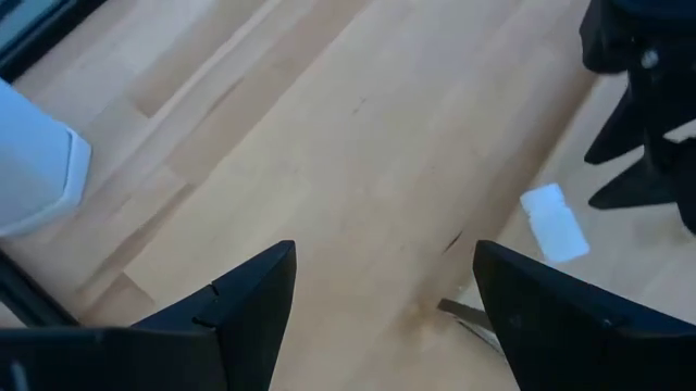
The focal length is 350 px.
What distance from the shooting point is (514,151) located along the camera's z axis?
1.222ft

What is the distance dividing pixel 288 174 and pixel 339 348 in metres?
0.178

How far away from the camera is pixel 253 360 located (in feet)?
0.245

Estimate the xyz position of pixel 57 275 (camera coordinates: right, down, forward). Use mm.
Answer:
(-287, 75, 340)

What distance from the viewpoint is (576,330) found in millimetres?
62

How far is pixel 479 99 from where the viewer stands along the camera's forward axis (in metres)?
0.385

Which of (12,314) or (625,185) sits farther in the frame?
(12,314)

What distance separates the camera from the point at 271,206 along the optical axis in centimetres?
35.7

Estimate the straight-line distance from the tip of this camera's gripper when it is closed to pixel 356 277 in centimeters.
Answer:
24.1

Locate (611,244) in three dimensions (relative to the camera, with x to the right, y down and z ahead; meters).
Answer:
(0.230, 0.041, 0.308)

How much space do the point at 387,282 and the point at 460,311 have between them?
76mm

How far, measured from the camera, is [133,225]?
35.1 cm

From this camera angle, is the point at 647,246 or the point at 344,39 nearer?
the point at 647,246

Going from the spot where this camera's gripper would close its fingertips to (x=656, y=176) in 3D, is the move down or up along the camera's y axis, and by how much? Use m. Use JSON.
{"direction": "up", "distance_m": 0.031}

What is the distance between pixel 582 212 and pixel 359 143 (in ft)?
0.720

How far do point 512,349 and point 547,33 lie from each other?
43.7 centimetres

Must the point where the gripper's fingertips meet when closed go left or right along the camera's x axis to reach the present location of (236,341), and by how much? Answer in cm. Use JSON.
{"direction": "left", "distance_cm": 3.2}

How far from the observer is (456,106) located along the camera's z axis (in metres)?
0.383

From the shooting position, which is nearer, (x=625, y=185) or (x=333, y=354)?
(x=625, y=185)

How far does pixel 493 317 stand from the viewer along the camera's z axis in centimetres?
9.1

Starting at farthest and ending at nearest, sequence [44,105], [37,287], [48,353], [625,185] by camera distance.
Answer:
[44,105]
[37,287]
[625,185]
[48,353]

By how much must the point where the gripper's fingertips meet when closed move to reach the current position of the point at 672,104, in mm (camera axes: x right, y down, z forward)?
(187, -77, 104)

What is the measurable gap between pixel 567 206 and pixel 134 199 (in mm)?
407

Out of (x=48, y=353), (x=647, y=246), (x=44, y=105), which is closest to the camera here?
(x=48, y=353)

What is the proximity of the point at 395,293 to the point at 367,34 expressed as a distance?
28.8 centimetres

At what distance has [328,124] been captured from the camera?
14.85 inches

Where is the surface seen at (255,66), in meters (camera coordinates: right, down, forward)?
(-0.107, -0.147, 0.391)
